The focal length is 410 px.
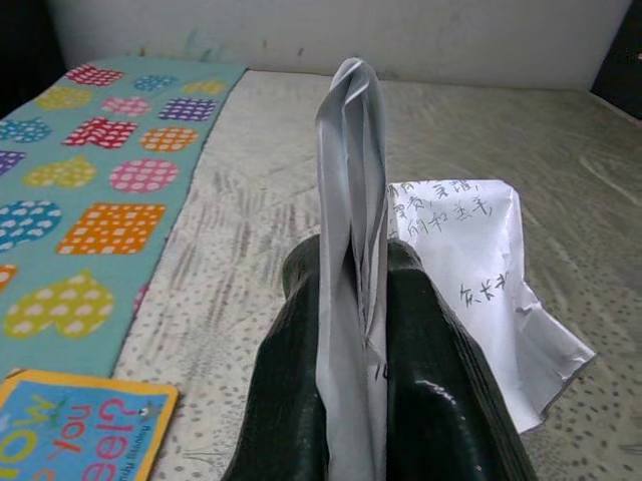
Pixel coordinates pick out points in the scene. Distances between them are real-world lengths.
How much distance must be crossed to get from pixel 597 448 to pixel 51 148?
1047mm

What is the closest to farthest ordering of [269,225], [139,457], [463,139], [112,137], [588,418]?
[139,457]
[588,418]
[269,225]
[112,137]
[463,139]

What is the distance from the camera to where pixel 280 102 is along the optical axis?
3.810 feet

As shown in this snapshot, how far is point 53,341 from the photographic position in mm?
490

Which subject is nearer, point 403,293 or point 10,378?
point 403,293

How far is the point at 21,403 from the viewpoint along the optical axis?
16.48 inches

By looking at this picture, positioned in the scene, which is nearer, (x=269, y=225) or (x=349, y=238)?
(x=349, y=238)

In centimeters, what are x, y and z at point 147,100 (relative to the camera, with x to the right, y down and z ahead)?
(-46.7, -36.8, 107.9)

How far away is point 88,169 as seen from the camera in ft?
2.63

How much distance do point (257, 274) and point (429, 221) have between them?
49.9 centimetres

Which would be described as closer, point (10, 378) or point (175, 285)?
point (10, 378)

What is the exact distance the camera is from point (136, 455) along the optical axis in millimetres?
389

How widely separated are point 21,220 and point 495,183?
0.77m

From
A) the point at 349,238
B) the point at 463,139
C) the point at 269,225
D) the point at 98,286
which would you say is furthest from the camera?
the point at 463,139

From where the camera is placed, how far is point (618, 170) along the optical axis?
38.64 inches

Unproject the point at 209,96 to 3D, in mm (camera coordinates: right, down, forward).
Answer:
(-320, -399, 1139)

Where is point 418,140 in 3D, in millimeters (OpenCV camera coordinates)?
(241, -245, 1019)

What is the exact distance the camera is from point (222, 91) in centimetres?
118.3

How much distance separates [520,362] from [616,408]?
47.9 centimetres

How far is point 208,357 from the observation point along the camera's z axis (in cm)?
49.1

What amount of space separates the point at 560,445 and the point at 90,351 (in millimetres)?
539

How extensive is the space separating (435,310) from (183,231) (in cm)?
66.2

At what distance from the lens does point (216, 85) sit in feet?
3.97
